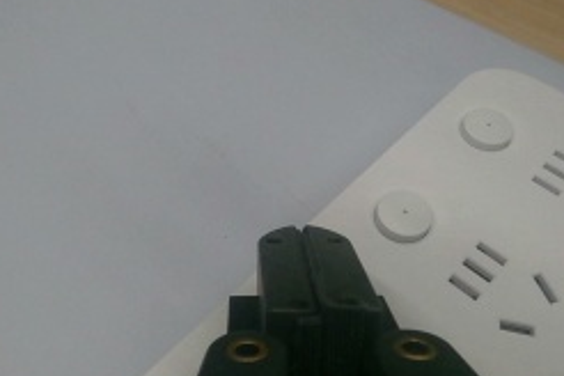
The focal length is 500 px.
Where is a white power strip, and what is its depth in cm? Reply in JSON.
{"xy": [503, 216], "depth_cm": 13.1}
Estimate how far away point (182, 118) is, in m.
0.190
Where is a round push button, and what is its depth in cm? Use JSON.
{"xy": [402, 212], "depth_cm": 12.8}
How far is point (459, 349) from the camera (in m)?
0.111
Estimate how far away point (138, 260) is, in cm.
15.9
